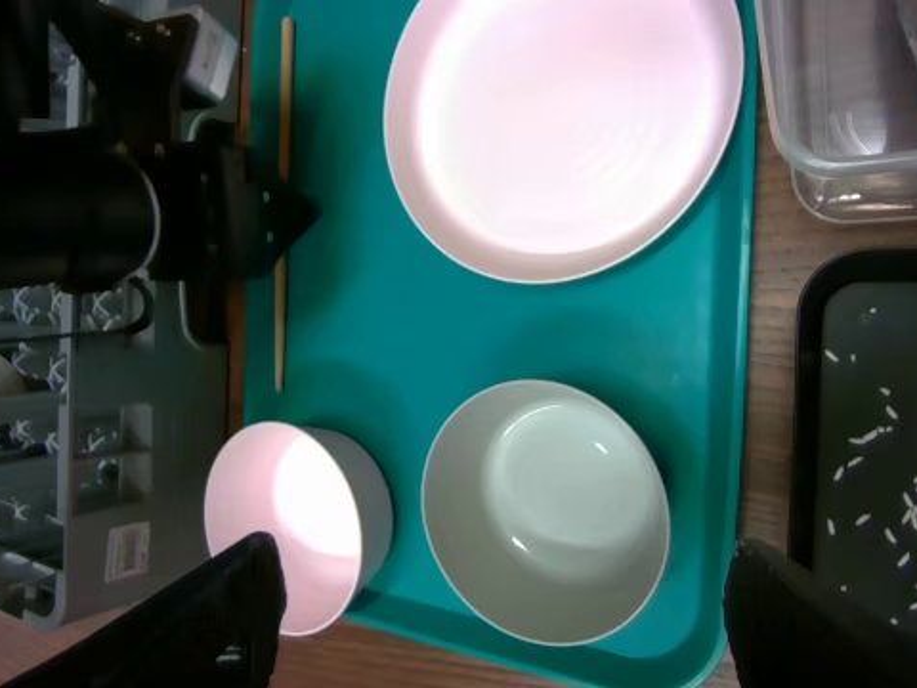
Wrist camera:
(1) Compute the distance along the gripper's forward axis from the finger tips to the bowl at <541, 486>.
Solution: approx. 190 millimeters
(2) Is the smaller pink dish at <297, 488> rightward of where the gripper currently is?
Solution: no
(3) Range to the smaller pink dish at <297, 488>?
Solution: approx. 387 millimeters
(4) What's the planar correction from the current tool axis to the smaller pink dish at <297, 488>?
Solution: left 129 millimeters; down 173 millimeters
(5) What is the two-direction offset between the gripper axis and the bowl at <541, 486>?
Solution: right 20 millimeters; down 130 millimeters
